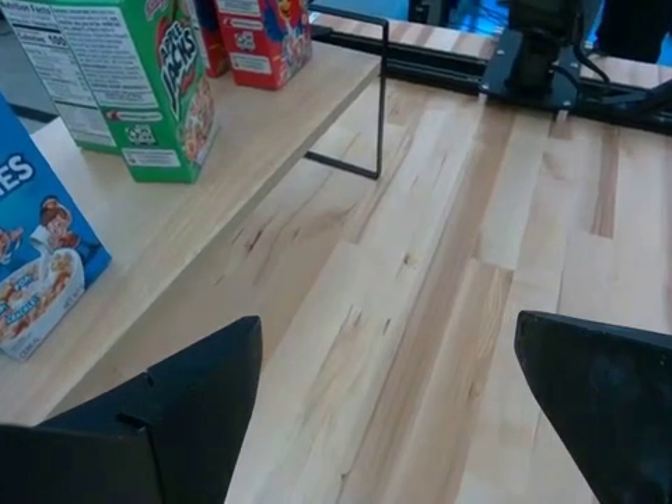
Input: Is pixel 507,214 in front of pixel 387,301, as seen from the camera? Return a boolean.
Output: false
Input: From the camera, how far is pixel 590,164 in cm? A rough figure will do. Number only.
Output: 56
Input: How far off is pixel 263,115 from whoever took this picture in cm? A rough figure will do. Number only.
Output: 37
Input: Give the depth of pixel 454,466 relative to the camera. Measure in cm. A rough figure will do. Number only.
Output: 33
